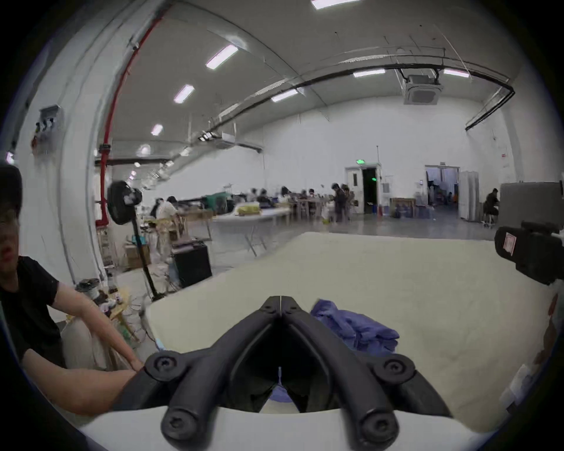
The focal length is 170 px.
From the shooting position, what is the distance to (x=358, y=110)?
19.383 feet

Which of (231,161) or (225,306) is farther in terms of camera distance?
(231,161)

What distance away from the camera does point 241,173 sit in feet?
33.39

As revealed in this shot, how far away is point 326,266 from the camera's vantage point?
0.81 m

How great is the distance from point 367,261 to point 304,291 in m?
0.43

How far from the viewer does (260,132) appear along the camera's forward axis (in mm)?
8898

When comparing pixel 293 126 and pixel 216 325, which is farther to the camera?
pixel 293 126

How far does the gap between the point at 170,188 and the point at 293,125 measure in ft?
25.82

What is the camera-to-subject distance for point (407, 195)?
560.1 centimetres

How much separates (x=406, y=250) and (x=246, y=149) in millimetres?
10540

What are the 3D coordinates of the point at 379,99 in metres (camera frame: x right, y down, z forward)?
(4.349, -5.676, 5.229)

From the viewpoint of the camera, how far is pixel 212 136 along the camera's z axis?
570.4cm

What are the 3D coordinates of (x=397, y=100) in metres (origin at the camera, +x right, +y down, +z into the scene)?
(5.087, -5.549, 4.767)

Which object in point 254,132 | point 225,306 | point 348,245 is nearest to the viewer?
point 225,306

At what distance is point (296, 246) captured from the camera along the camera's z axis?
1209mm

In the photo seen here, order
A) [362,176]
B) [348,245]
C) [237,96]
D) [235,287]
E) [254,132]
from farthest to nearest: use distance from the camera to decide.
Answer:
[254,132] → [362,176] → [237,96] → [348,245] → [235,287]

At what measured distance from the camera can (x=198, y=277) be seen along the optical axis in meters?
1.56

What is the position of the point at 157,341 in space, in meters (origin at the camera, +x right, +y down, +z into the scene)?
(-0.358, 0.333, 0.313)

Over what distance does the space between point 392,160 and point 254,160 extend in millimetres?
7405

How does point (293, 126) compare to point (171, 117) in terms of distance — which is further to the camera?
point (293, 126)

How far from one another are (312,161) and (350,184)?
2.13 m

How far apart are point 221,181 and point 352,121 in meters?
8.21

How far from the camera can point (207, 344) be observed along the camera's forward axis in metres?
0.34
